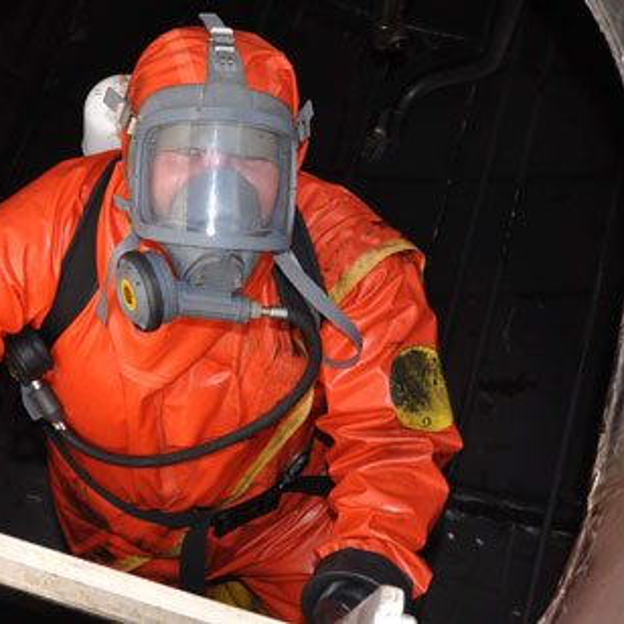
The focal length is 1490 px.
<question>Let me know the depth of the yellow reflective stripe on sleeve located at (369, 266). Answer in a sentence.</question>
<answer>It's roughly 1.85 meters from the lens.</answer>
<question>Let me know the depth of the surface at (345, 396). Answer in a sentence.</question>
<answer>It's roughly 1.85 meters from the lens.</answer>
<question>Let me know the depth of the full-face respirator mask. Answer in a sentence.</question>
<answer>It's roughly 1.65 meters from the lens.</answer>
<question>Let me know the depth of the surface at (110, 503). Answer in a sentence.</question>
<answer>It's roughly 2.04 meters from the lens.</answer>
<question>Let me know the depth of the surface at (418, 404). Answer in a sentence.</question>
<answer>It's roughly 1.82 meters from the lens.</answer>
